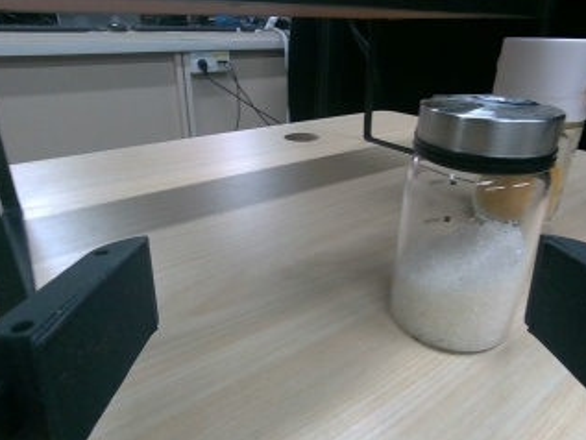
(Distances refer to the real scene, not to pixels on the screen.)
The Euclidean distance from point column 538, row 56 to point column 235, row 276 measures 27.6 centimetres.
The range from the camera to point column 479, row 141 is 17.4 centimetres.
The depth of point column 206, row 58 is 147.3 centimetres.
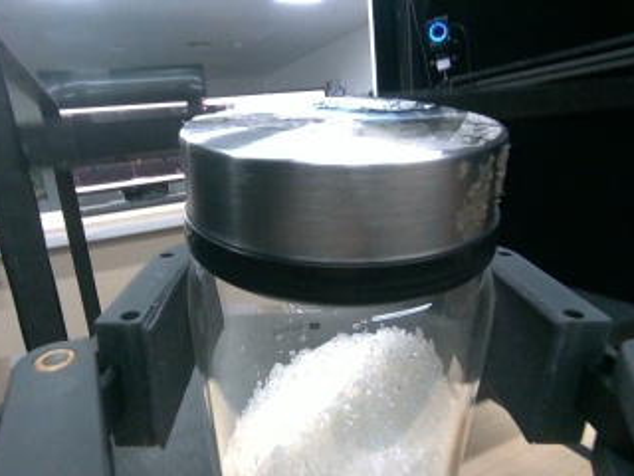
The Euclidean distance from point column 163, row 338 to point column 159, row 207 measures 155.5 centimetres.
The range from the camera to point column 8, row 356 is 132.1 centimetres.
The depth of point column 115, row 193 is 175.2 centimetres.
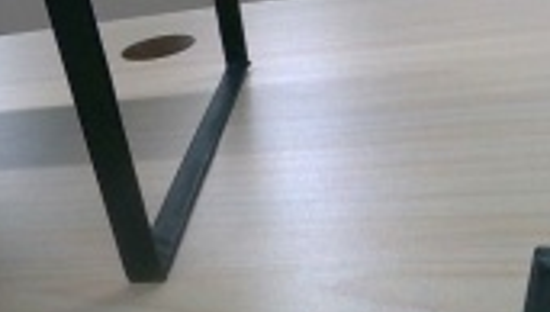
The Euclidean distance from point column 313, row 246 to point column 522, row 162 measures 11.0 centimetres.
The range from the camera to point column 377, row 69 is 46.1 centimetres.
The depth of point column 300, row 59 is 49.8 centimetres.
